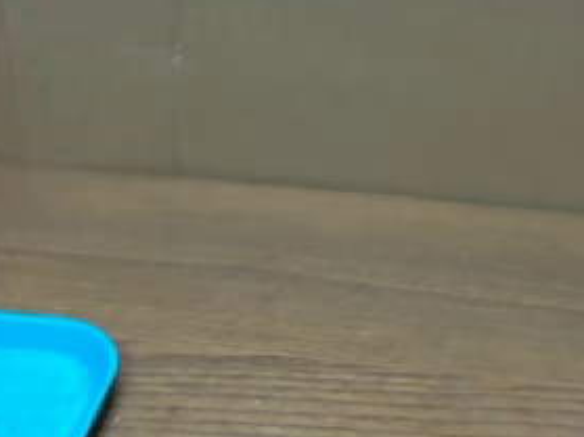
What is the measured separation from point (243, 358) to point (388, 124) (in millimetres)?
279

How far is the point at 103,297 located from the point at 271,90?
242 millimetres

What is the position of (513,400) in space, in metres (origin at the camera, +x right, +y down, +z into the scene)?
(0.126, 0.103, 0.380)

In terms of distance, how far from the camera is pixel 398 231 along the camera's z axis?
56.5 cm

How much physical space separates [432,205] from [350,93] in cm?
12.5

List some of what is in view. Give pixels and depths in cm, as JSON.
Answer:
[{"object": "cardboard wall", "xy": [492, 11], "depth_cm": 54.2}]

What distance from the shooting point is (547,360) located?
16.26 inches

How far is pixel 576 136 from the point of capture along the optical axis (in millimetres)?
580

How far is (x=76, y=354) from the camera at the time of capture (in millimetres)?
393

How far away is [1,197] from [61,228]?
8.7 cm

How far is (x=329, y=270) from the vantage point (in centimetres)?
50.4

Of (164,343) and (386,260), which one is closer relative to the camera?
(164,343)

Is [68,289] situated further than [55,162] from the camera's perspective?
No

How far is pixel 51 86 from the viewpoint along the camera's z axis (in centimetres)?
62.6

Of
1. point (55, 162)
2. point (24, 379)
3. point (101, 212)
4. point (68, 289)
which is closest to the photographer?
point (24, 379)

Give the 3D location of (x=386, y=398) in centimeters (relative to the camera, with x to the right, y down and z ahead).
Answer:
(5.3, 10.1, 37.9)

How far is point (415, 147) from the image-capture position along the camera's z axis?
0.605m

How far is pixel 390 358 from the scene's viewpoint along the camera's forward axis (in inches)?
16.17
